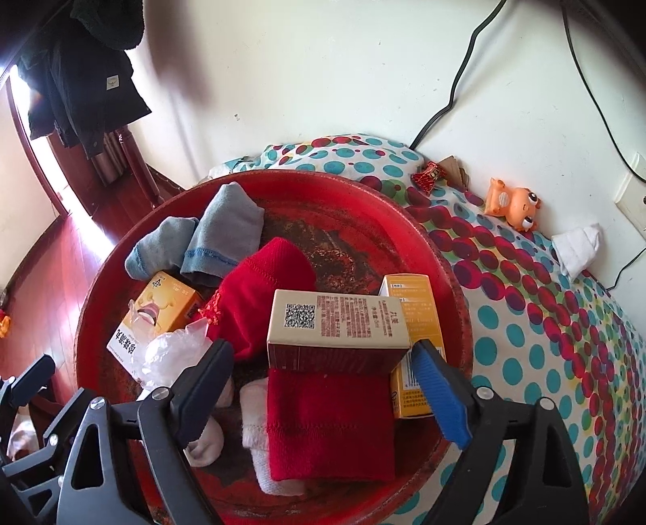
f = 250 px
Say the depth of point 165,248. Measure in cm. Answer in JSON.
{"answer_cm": 16.9}
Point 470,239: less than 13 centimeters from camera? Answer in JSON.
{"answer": false}
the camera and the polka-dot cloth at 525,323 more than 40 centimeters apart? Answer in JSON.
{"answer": false}
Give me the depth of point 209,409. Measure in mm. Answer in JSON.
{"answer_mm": 71}
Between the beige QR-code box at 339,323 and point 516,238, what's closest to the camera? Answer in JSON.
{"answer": "beige QR-code box at 339,323"}
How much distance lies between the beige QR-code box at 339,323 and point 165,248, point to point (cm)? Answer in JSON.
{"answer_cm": 15.4}
